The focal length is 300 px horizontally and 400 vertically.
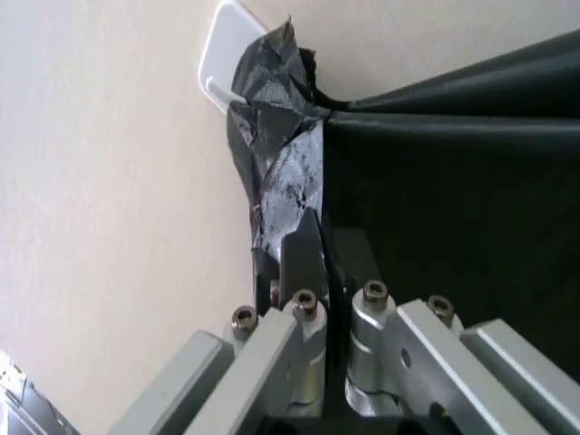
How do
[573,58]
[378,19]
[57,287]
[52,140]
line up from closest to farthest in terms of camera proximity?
1. [573,58]
2. [378,19]
3. [52,140]
4. [57,287]

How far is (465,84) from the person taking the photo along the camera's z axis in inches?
4.81

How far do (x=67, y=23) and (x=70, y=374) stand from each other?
39.6 cm

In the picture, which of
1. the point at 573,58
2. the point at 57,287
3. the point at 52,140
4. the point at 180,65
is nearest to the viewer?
the point at 573,58

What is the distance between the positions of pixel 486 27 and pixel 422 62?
2.9 centimetres

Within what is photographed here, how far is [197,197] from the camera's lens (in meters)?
0.240

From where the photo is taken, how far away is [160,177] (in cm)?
24.8

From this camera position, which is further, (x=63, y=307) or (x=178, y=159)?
(x=63, y=307)

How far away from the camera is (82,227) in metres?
0.311

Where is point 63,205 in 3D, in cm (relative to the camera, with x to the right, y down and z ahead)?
(-23.7, -1.2, 31.0)

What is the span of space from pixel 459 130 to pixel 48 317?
1.681 feet

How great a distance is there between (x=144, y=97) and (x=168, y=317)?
170 millimetres

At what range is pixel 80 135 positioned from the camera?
0.267 meters

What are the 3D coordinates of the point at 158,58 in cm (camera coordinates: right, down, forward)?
(-9.3, -8.8, 21.1)

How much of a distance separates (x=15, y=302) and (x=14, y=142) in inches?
8.81

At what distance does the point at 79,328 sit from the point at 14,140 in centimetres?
19.1

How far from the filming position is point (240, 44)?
18.2 cm

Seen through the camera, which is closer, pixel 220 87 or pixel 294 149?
pixel 294 149

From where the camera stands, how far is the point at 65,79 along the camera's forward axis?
25.0cm

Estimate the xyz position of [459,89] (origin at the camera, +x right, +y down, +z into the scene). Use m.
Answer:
(0.074, -0.042, 0.123)

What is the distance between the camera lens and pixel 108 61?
0.228 meters

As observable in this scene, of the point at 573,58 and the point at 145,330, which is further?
the point at 145,330

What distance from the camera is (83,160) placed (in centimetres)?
27.6
